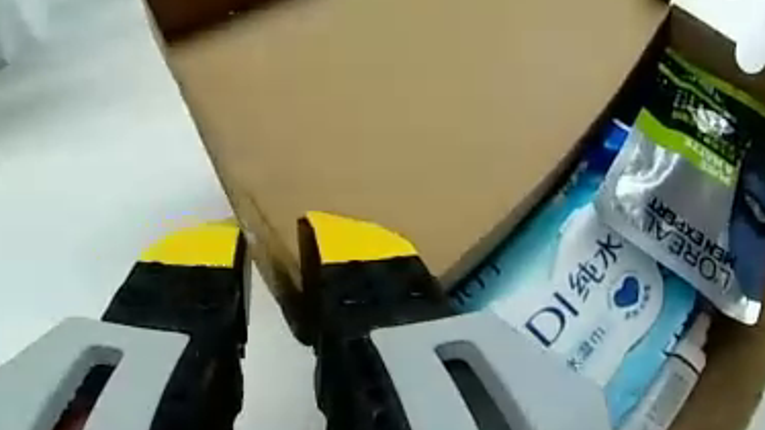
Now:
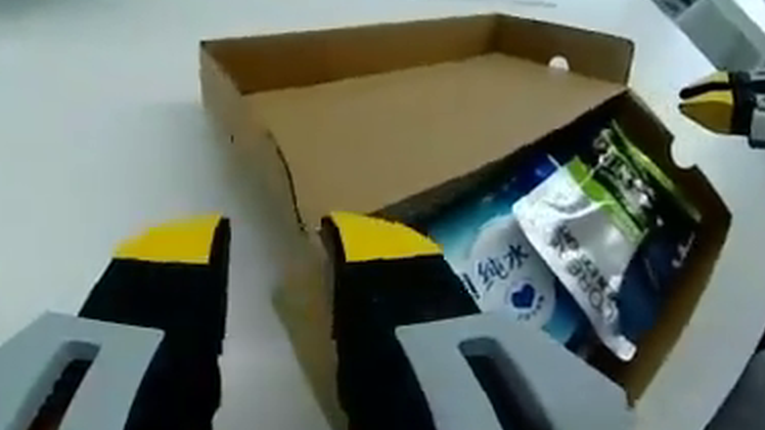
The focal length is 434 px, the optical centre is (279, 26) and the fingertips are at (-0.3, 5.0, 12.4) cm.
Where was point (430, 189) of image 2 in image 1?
[503, 220]
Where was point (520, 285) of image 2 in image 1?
[621, 281]
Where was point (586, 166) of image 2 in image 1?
[655, 116]
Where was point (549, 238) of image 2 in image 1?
[641, 221]
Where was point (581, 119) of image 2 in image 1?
[641, 63]
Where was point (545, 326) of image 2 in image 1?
[658, 317]
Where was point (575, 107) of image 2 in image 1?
[633, 52]
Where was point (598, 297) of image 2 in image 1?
[709, 265]
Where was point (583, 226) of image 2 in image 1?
[674, 189]
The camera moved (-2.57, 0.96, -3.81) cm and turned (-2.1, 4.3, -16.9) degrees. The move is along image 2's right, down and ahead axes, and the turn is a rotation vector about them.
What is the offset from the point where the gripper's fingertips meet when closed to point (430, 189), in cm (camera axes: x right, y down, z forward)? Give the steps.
In image 1: (503, 220)
Lens distortion: too large to triangulate
Depth by eye ≈ 17.7 cm
Right of the camera ≈ 6.8 cm
Down from the camera ≈ 7.3 cm
From the fingertips = (right, down, depth) - fingertips = (6.8, 7.3, 17.7) - (-0.3, 5.0, 12.4) = (7.1, 2.3, 5.3) cm
Between the fingers? no
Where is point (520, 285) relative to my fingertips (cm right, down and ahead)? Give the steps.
In image 1: (621, 281)
Lens distortion: too large to triangulate
Depth by eye ≈ 17.3 cm
Right of the camera ≈ 12.8 cm
Down from the camera ≈ 13.8 cm
From the fingertips = (right, down, depth) - fingertips = (12.8, 13.8, 17.3) - (-0.3, 5.0, 12.4) = (13.1, 8.8, 4.9) cm
Between the fingers? no
